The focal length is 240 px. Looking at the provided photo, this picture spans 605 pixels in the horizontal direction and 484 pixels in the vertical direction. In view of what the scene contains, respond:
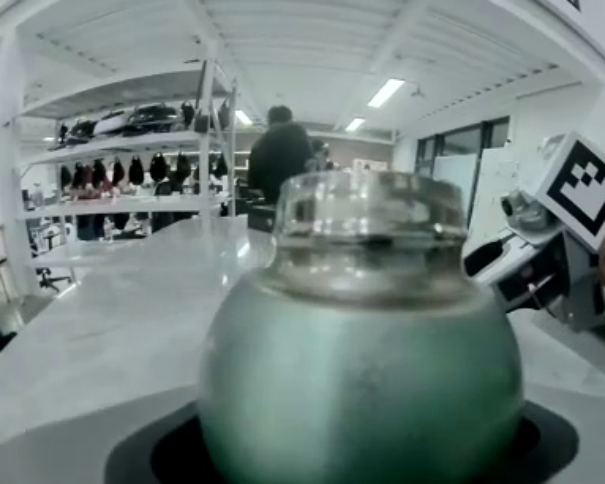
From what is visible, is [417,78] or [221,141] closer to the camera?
[221,141]

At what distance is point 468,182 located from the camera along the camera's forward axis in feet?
12.164

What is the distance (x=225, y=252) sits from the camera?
524mm

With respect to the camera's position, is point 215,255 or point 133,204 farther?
point 133,204

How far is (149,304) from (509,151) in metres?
3.280

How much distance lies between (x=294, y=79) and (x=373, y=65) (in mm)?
1549

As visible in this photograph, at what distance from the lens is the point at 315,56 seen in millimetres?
2823

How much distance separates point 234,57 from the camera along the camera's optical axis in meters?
2.936

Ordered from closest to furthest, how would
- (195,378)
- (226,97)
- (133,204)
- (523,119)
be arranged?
(195,378)
(133,204)
(226,97)
(523,119)

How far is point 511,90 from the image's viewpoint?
2.216 meters

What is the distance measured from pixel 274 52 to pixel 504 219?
3.590 m

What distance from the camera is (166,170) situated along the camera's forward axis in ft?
6.562

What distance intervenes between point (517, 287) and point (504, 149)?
3.137 m

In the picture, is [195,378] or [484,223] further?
[484,223]

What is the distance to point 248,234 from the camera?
0.682m

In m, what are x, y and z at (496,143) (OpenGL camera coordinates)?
(3.229, 1.807, -3.119)

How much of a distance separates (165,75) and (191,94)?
0.446m

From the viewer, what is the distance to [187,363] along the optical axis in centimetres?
20.2

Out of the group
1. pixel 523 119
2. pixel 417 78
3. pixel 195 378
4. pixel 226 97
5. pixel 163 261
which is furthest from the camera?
pixel 417 78

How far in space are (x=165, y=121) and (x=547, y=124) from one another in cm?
381.6

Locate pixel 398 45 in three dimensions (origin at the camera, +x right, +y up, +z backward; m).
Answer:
(0.910, 2.125, -2.018)

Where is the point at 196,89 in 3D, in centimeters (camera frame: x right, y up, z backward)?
(-82.0, 113.2, -162.3)

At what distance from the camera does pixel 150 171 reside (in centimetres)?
194.5
